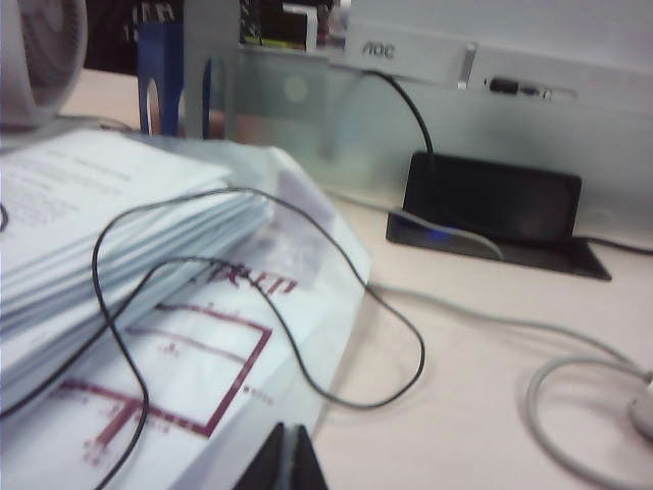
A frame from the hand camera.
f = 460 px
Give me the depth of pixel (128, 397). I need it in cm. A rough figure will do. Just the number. 27
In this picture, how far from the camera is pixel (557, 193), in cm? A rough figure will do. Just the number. 63
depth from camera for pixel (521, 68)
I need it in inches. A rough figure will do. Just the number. 29
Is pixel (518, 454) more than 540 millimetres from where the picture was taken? nope
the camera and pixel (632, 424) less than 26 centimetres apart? nope
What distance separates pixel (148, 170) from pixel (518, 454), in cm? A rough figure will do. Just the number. 39
